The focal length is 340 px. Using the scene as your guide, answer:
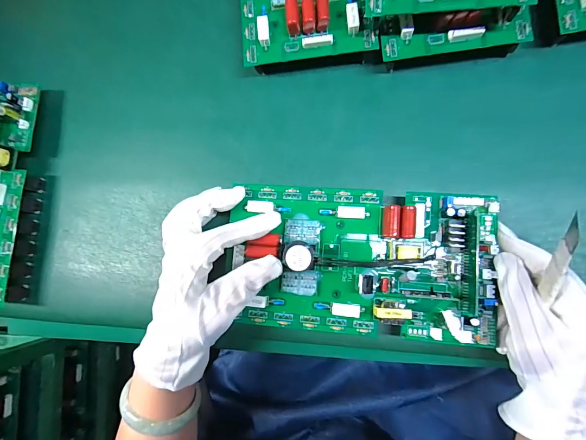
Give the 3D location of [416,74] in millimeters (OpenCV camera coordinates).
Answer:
(121, -142, 331)

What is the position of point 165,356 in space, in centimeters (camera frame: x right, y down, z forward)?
(-10.2, 10.8, 26.3)

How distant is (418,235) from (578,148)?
17.1 cm

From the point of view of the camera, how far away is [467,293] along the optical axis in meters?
0.279

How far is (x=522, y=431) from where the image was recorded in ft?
0.848

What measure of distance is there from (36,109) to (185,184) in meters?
0.175

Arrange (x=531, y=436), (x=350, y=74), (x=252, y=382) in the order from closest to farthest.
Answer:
(x=531, y=436)
(x=350, y=74)
(x=252, y=382)

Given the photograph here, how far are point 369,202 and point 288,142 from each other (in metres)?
0.107

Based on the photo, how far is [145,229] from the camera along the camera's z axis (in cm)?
34.5

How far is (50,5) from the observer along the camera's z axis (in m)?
0.388

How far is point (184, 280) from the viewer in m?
0.257

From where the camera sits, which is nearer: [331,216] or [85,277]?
[331,216]

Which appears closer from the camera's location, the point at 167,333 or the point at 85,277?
the point at 167,333

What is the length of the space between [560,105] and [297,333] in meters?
0.323

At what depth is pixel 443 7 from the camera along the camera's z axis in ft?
0.880

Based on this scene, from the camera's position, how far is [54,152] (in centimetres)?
36.3

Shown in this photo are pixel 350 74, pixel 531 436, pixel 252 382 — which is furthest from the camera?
pixel 252 382

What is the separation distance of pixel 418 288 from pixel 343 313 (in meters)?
0.067

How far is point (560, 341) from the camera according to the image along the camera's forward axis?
9.17 inches

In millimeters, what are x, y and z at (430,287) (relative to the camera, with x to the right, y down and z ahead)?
(116, 57, 287)

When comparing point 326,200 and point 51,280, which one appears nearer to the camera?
point 326,200

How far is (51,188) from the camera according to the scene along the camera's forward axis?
0.360 meters

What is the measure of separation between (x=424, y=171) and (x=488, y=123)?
73 mm
